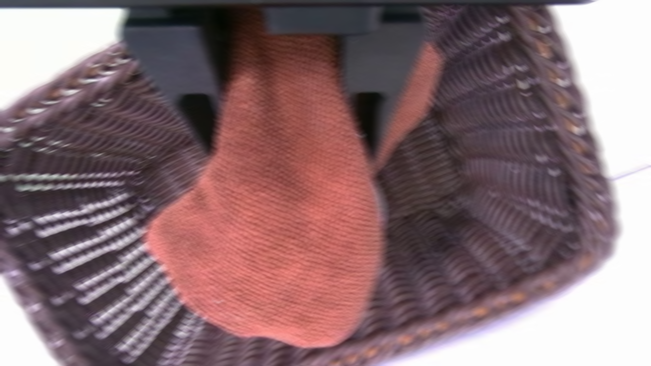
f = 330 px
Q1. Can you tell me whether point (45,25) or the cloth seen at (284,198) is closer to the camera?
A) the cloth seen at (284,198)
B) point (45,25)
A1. A

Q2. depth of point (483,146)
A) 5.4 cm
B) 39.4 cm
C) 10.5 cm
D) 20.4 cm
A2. D

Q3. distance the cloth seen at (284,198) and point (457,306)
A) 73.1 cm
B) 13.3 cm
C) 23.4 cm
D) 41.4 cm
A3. B

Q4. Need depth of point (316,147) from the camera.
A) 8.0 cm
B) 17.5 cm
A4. A

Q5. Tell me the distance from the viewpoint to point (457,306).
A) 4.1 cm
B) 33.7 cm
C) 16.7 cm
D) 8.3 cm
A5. C

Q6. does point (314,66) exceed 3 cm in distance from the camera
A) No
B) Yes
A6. B

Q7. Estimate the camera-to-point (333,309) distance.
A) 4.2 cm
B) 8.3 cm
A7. B

